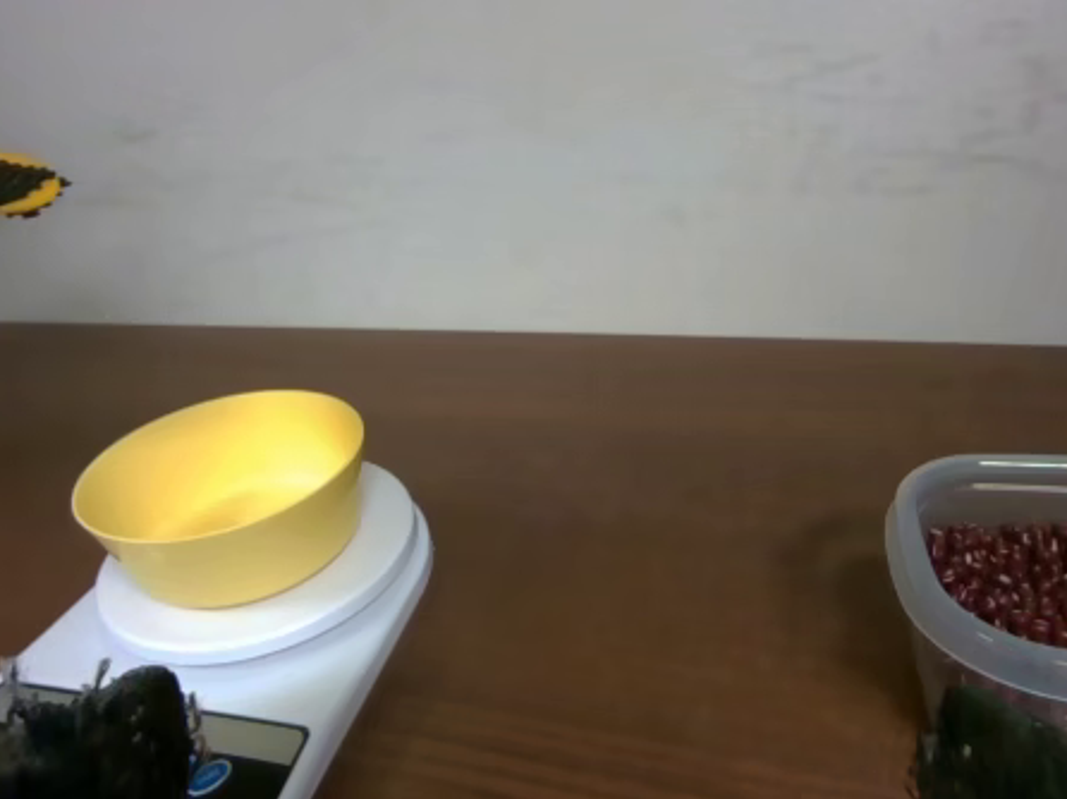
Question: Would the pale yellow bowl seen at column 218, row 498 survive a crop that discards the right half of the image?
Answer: yes

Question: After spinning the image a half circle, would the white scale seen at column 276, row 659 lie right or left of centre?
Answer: right

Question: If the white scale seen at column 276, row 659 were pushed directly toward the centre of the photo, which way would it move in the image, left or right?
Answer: right

